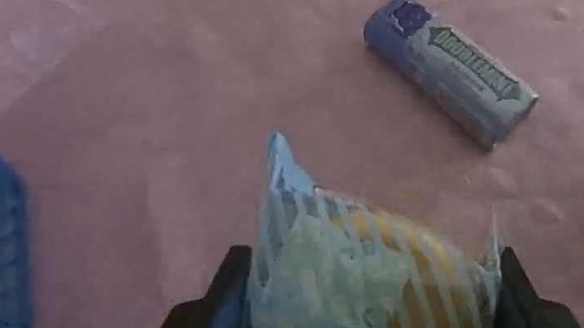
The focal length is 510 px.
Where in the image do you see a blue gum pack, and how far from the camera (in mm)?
<447, 82>, 202 millimeters
